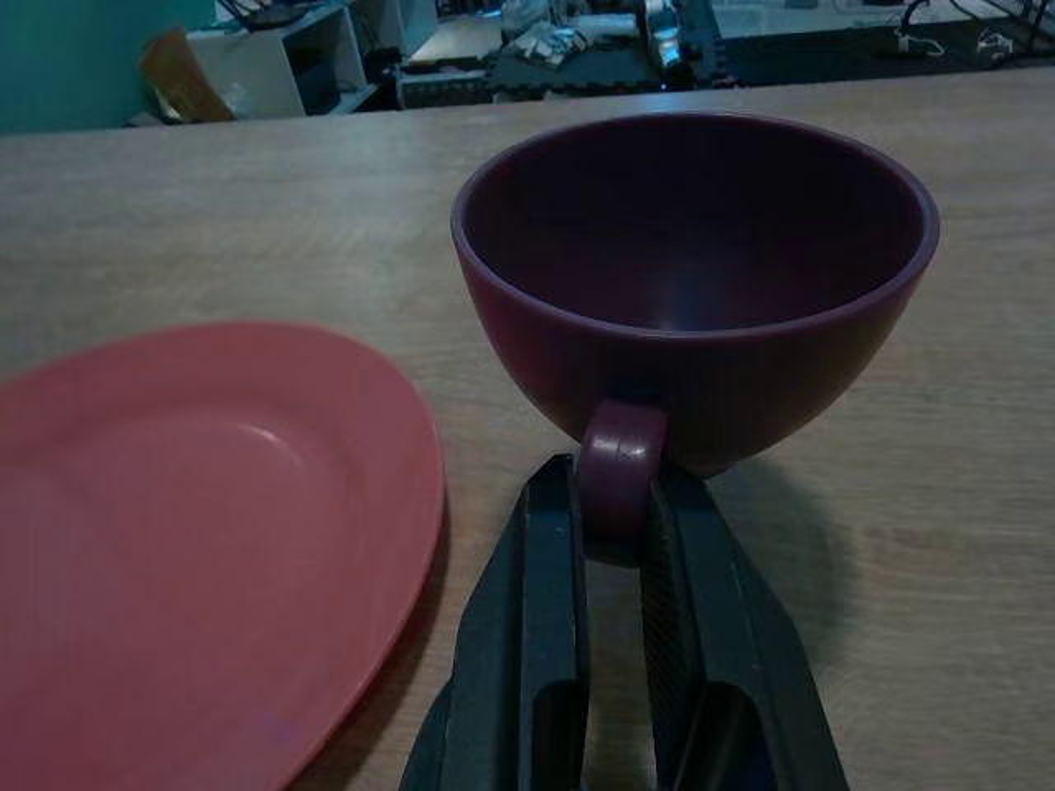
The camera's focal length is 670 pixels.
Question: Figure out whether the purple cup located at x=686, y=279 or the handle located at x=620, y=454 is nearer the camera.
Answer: The handle.

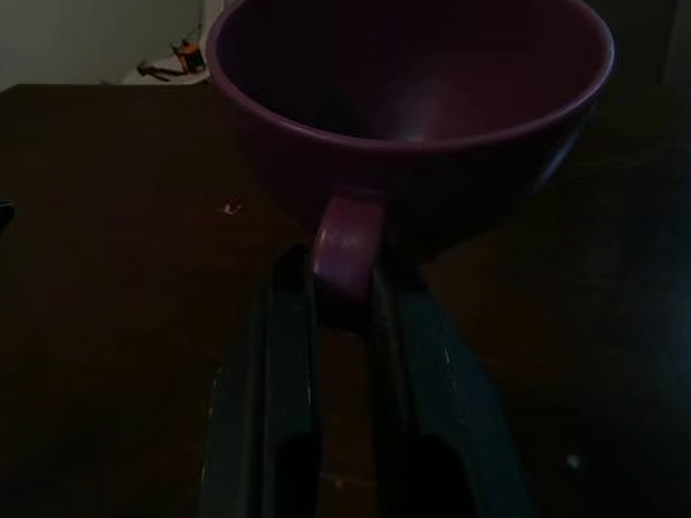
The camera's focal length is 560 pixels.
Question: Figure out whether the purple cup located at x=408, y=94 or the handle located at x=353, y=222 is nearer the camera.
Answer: The handle.

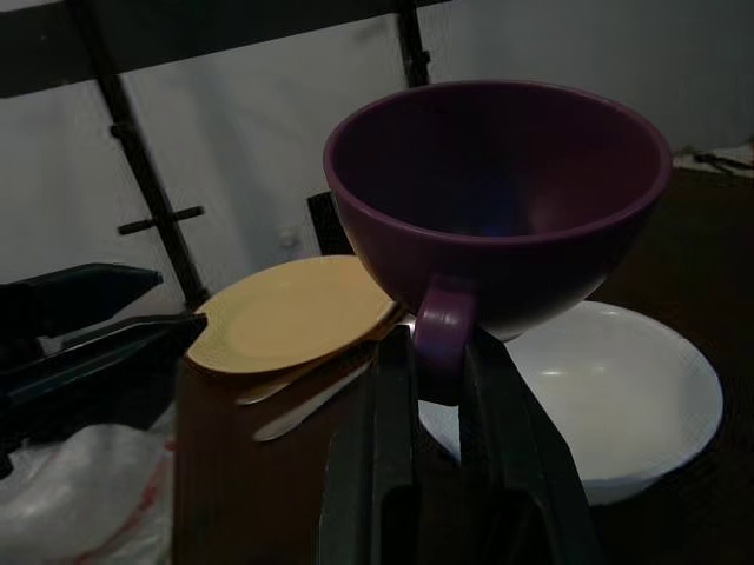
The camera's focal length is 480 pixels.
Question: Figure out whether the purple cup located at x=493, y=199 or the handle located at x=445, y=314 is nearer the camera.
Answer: The handle.

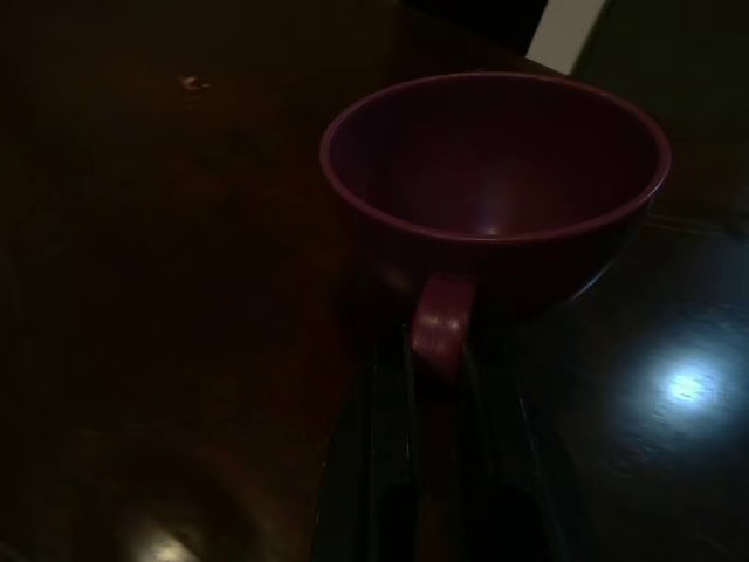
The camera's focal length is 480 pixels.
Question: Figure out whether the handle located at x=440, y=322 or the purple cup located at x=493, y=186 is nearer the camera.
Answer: The handle.

